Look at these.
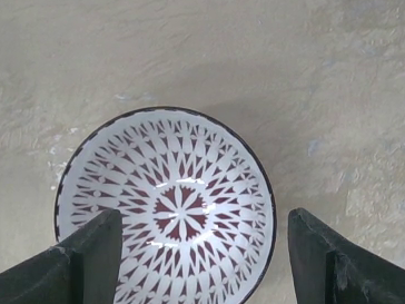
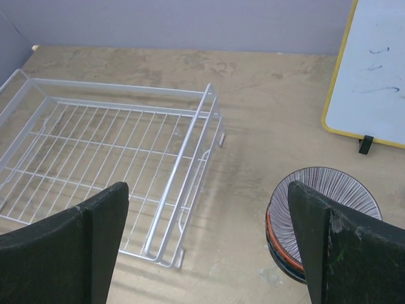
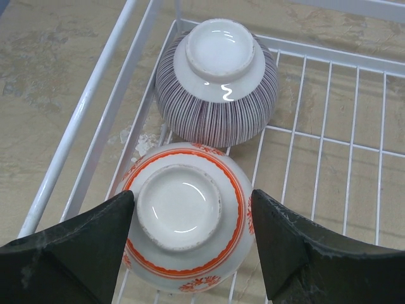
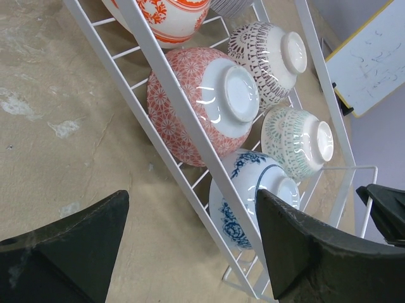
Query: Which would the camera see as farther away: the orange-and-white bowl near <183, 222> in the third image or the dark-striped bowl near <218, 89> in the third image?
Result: dark-striped bowl
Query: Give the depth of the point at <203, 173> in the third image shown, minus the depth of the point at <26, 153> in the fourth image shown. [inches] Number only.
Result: -1.6
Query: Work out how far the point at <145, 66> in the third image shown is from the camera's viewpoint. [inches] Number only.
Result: 11.2
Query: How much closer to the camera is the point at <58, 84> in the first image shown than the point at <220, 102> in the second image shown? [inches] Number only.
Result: 11.0
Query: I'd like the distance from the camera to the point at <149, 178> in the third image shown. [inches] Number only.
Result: 5.7
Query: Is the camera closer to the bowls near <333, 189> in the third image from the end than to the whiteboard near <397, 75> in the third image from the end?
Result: yes
